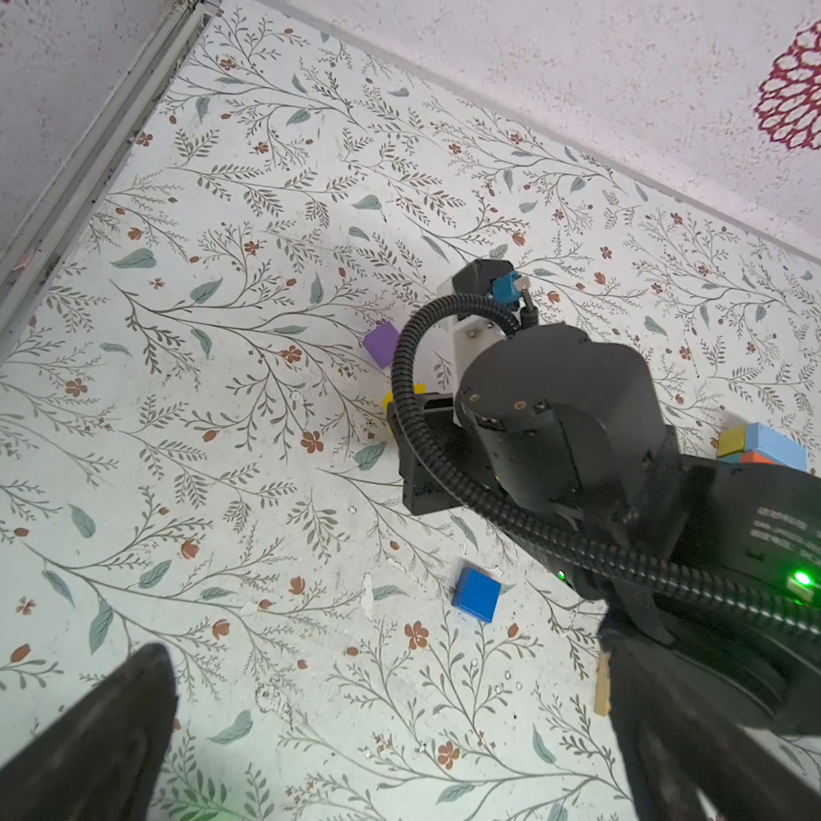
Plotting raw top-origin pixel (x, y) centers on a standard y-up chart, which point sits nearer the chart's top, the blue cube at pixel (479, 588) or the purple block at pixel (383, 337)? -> the blue cube
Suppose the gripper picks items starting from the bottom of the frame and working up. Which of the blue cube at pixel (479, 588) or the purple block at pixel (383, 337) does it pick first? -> the blue cube
